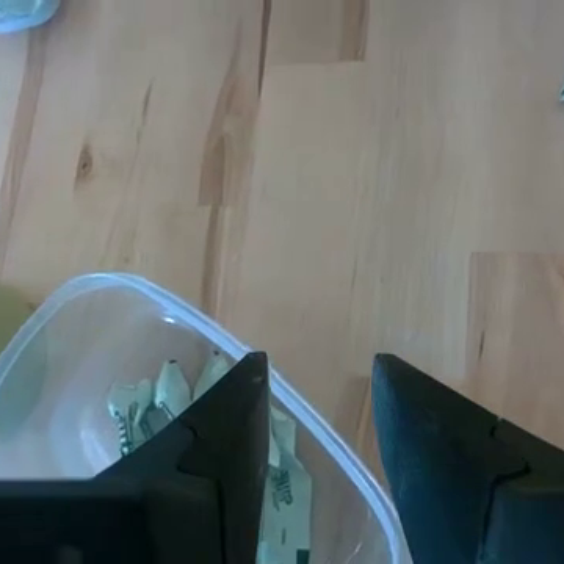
1. How far away along the pointing direction is the tub at <28, 400> from the gripper fingertips? Report lengths in cm.
Approximately 8.7 centimetres.
2. In tool terms, how much left/right and up/down until the tool tip points at the tub at <28, 400>? Report lengths in cm.
That's 11.5 centimetres left and 6.3 centimetres down.
